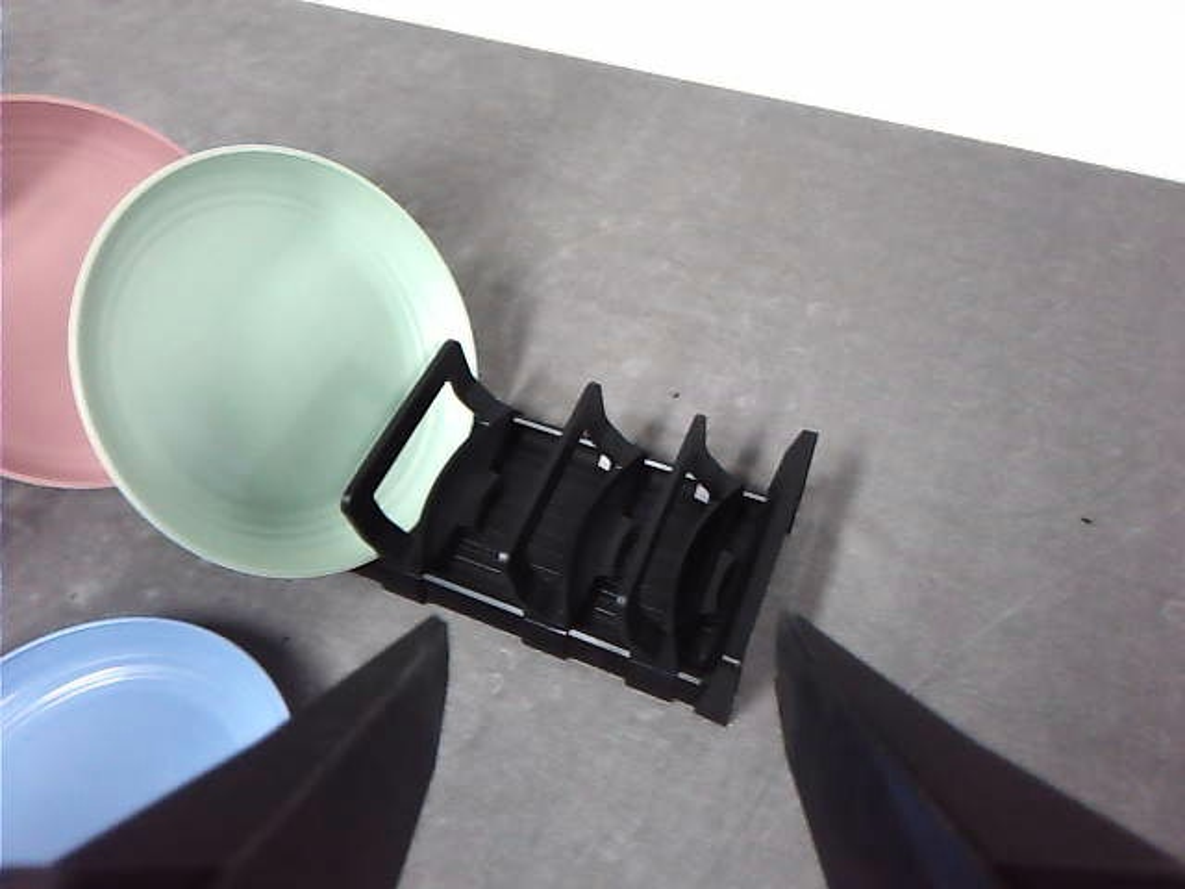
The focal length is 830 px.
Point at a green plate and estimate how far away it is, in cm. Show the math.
Position in the image: (265, 304)
Edge pixels: (164, 532), (349, 173)
Size in pixels = √((349 − 164)² + (532 − 173)²) = 404 px
Real size ≈ 19.2 cm
Depth = focal length × real size / size in pixels = 830 × 19.2 / 404 = 39.4 cm
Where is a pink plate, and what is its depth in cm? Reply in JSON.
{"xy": [76, 156], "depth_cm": 44.8}
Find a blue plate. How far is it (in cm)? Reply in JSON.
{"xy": [121, 708], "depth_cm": 39.7}
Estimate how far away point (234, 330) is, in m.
0.395
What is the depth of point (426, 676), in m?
0.109
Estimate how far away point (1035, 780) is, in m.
0.077
